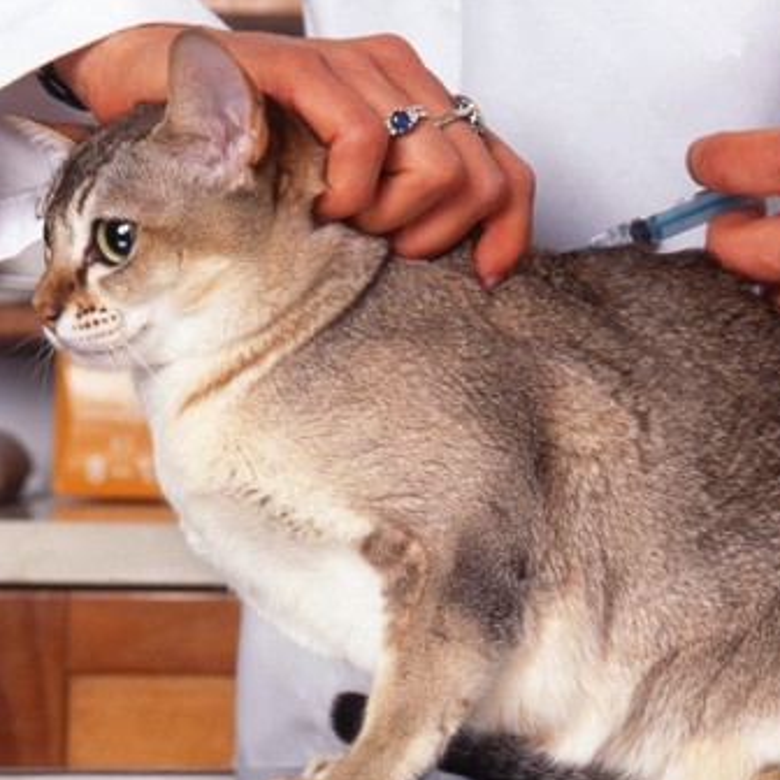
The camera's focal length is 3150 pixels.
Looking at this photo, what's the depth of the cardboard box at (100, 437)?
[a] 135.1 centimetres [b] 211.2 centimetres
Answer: [b] 211.2 centimetres
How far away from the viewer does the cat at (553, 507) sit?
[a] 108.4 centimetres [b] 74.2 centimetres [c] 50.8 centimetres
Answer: [a] 108.4 centimetres
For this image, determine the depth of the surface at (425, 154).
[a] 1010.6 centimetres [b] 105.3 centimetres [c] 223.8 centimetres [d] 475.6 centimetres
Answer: [b] 105.3 centimetres
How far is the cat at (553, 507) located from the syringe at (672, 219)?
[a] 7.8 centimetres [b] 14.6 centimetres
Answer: [b] 14.6 centimetres
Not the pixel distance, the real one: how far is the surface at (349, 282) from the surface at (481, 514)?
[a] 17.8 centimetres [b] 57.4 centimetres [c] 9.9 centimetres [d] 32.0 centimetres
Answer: [c] 9.9 centimetres
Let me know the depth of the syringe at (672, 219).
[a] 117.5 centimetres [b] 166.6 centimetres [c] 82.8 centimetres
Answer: [a] 117.5 centimetres
